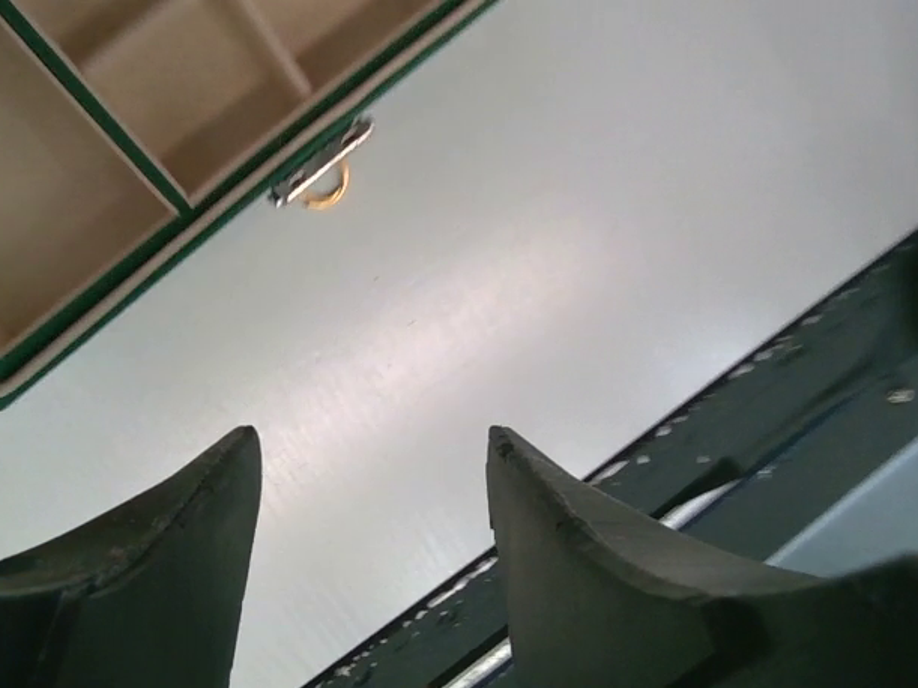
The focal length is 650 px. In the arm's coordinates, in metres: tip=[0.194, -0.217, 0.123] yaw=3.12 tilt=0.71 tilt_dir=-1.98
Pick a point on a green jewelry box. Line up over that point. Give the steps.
Green jewelry box: pixel (2, 149)
Going straight down, the gripper lands at: (285, 343)
Error right in the image ≈ -0.081 m
Error up in the image ≈ 0.068 m
Image right, in the arm's axes = (cos(yaw), sin(yaw)) = (cos(3.12), sin(3.12)) = (-1.000, 0.022)
Image up, in the arm's axes = (-sin(yaw), cos(yaw)) = (-0.022, -1.000)
Move = error right * image right + error up * image up = -0.081 * (-1.000, 0.022) + 0.068 * (-0.022, -1.000) = (0.080, -0.070) m
Target = tip + move = (0.194, -0.217) + (0.080, -0.070) = (0.274, -0.287) m
Distance to move = sqrt(0.080^2 + (-0.070)^2) = 0.106 m
Lined up before moving (within 0.02 m)? 0.106 >= 0.02, so no
